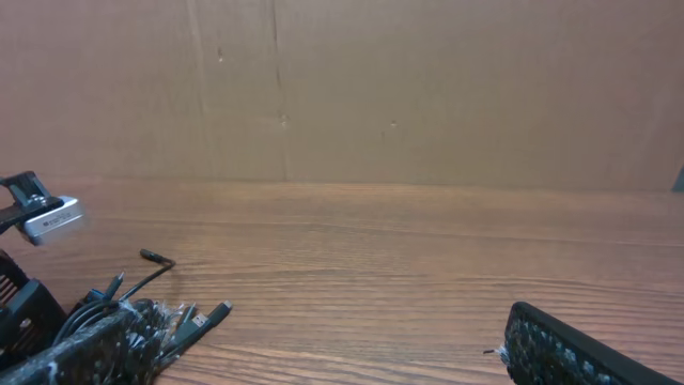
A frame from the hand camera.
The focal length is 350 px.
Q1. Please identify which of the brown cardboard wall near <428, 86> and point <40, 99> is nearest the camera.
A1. the brown cardboard wall near <428, 86>

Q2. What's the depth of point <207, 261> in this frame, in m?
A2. Maybe 0.428 metres.

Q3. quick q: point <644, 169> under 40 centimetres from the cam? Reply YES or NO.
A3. NO

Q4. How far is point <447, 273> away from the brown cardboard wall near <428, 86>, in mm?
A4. Estimated: 308 millimetres.

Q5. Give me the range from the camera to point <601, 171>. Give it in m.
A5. I'd estimate 0.580 metres.

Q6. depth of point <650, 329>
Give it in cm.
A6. 31.8 centimetres.

